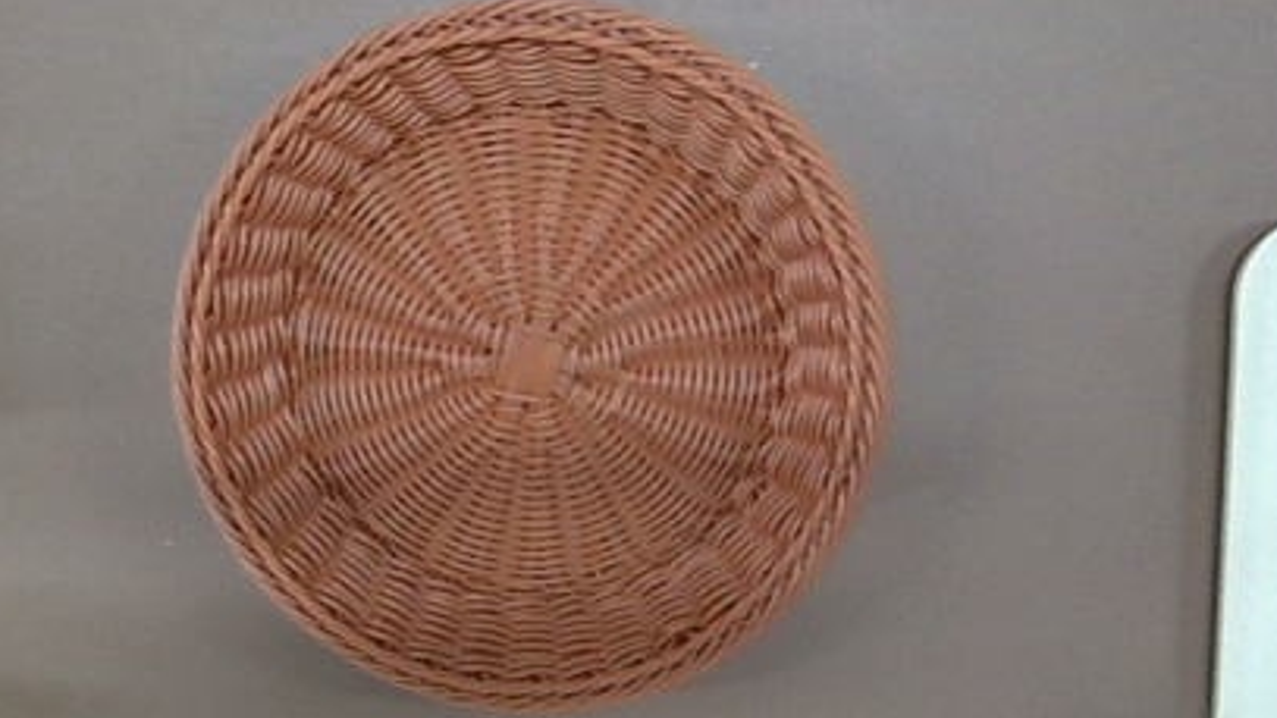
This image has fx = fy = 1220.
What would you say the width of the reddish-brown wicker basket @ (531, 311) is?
~29.0 cm
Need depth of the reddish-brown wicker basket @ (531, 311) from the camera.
~53.3 cm
